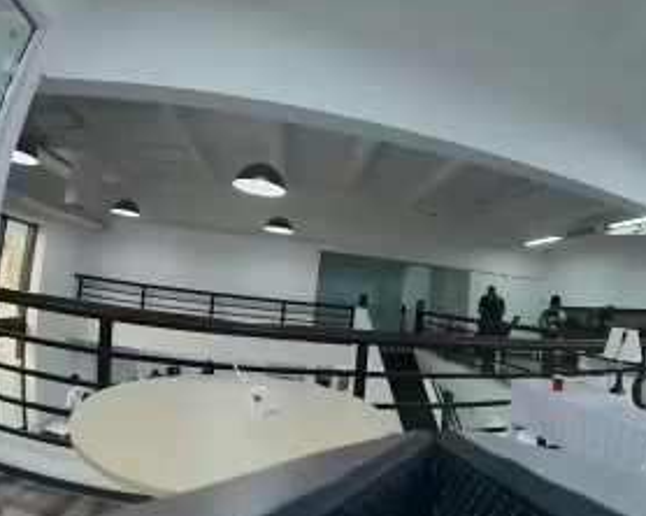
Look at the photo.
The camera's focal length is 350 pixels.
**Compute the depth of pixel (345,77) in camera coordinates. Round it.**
Approx. 6 ft.

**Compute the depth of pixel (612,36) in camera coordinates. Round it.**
Approx. 7 ft.

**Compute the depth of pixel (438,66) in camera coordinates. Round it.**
Approx. 7 ft.

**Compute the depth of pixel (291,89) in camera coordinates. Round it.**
Approx. 6 ft.

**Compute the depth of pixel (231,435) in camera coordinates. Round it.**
Approx. 3 ft.

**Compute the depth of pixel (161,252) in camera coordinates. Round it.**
Approx. 25 ft.

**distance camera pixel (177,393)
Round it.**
Approx. 4 ft.

